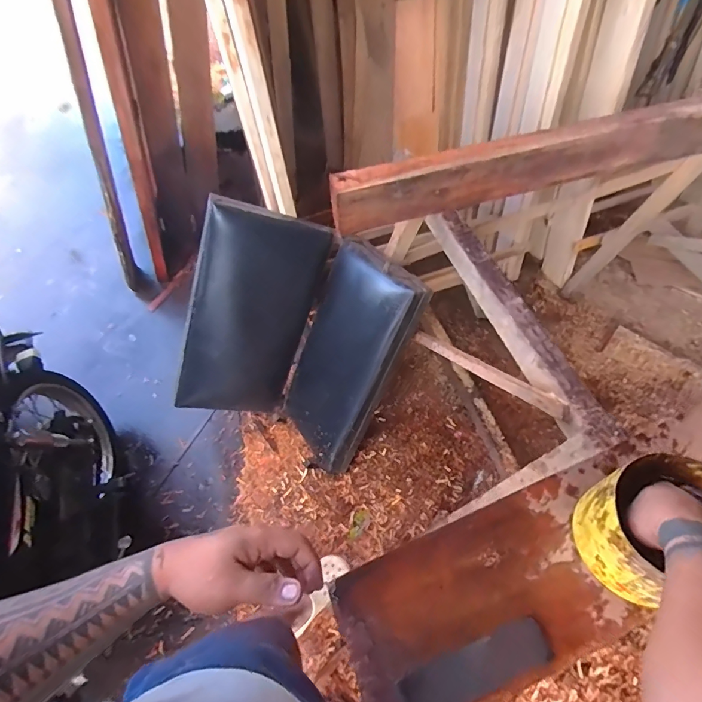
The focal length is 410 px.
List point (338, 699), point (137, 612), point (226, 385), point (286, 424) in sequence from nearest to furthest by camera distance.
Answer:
point (137, 612)
point (338, 699)
point (226, 385)
point (286, 424)

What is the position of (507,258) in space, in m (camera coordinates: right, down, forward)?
(0.628, -0.370, 1.634)

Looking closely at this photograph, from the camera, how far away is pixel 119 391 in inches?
61.51

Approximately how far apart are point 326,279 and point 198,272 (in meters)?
0.395

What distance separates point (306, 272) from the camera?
4.016ft

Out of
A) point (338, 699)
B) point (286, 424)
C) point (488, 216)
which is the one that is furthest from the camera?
point (488, 216)

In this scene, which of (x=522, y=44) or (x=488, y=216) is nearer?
(x=522, y=44)

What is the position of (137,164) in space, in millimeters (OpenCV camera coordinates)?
(-708, -620, 1355)

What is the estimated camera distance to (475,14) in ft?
4.708

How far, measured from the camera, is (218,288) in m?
1.168

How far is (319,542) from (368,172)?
1.083 m

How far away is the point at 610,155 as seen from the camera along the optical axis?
1.031 metres

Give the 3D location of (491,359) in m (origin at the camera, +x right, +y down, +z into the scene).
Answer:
(0.548, 0.034, 1.587)

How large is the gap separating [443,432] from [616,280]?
1.049 m

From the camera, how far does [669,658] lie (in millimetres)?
308

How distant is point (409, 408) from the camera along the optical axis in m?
1.497

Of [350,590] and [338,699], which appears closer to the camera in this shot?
[350,590]

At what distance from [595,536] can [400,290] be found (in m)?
0.696

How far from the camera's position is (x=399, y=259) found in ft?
3.968

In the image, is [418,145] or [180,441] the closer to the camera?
[180,441]

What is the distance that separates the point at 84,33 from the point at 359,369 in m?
1.264

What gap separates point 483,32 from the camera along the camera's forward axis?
4.689 feet

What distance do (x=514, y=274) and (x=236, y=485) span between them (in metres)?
1.376
